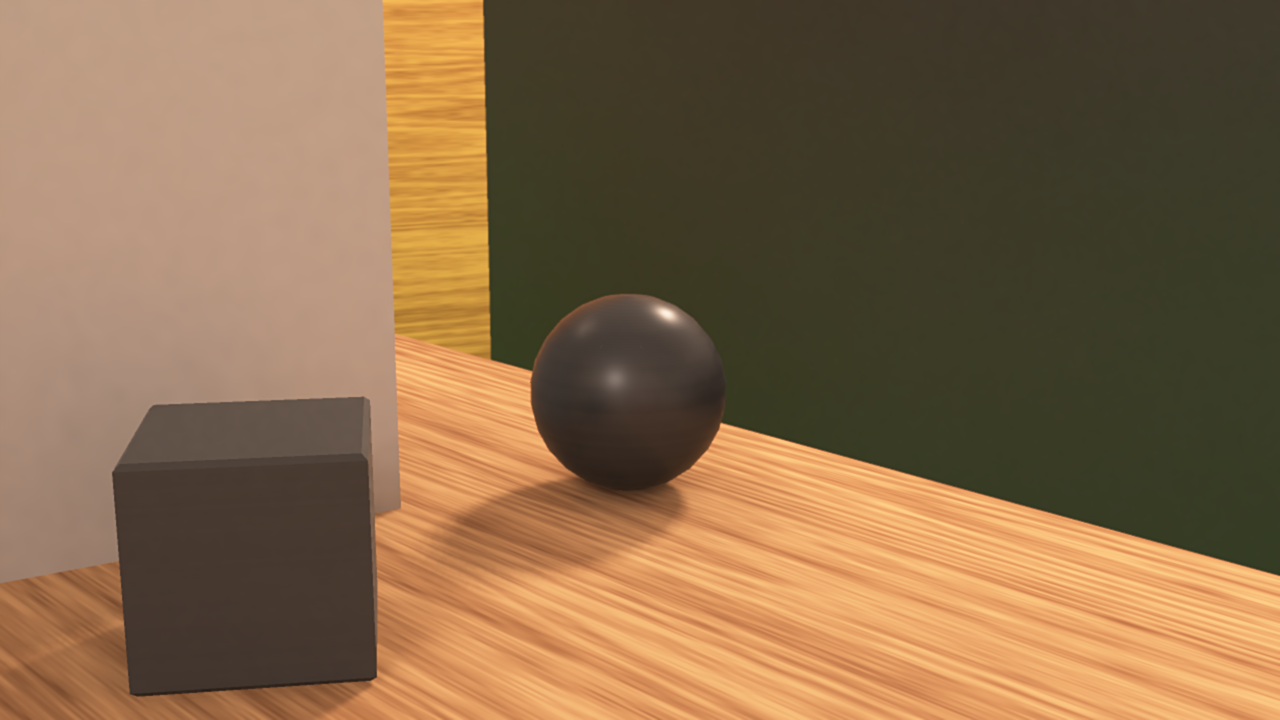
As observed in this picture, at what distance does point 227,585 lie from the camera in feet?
0.878

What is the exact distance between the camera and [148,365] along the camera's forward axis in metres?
0.333

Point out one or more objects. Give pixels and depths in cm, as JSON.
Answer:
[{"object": "ball", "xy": [628, 391], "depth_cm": 36.1}]

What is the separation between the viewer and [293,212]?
0.344m

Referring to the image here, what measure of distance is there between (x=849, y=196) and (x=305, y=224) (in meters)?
0.555

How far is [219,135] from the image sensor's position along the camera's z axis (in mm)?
332

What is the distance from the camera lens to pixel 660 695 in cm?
27.1

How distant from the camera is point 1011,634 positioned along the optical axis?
29.8 centimetres

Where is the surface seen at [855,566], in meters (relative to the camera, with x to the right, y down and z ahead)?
(0.047, 0.045, 0.334)

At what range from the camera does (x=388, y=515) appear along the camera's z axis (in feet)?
1.207

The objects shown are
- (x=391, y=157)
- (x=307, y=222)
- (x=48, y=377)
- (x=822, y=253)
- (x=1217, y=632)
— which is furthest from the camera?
(x=391, y=157)

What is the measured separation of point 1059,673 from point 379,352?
0.172 meters

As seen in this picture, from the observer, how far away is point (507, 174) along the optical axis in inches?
43.02

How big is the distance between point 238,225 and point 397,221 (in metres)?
2.648

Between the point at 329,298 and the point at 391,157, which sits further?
the point at 391,157

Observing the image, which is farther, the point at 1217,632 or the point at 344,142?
the point at 344,142

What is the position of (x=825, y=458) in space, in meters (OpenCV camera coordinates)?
(0.051, 0.027, 0.415)

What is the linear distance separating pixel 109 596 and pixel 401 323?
270.2 centimetres
